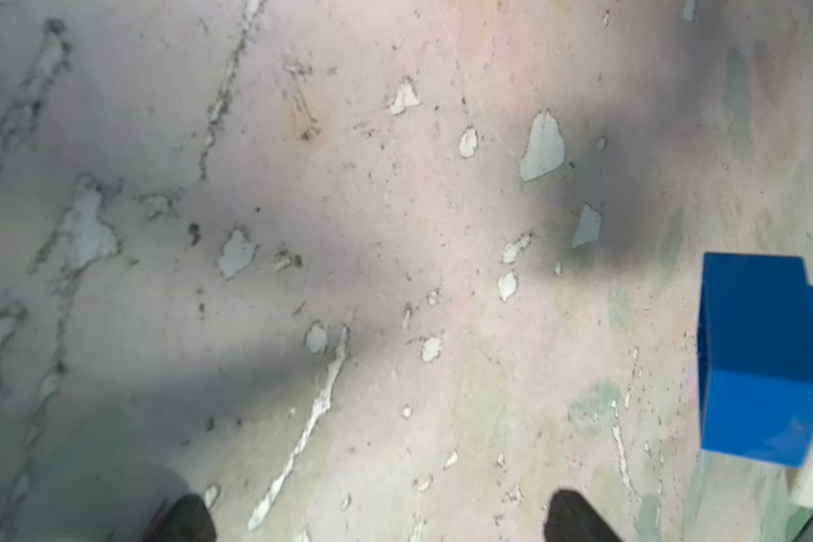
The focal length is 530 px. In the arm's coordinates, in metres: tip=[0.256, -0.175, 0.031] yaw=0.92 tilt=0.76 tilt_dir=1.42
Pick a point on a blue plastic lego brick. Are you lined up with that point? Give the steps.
Blue plastic lego brick: at (768, 376)
Going straight down, the gripper lands at: (315, 448)
Offset right in the picture ~ 0.071 m
Offset up in the picture ~ 0.014 m
Picture right, in the arm's axes = (cos(yaw), sin(yaw)) = (cos(0.92), sin(0.92)) = (0.606, 0.796)
Picture up, in the arm's axes = (-sin(yaw), cos(yaw)) = (-0.796, 0.606)
Move = offset right * picture right + offset up * picture up = 0.071 * (0.606, 0.796) + 0.014 * (-0.796, 0.606) = (0.032, 0.065) m
Target = tip + move = (0.256, -0.175) + (0.032, 0.065) = (0.288, -0.110) m
Distance to move = sqrt(0.032**2 + 0.065**2) = 0.072 m
Lined up (within 0.02 m)? 0.072 >= 0.02, so no
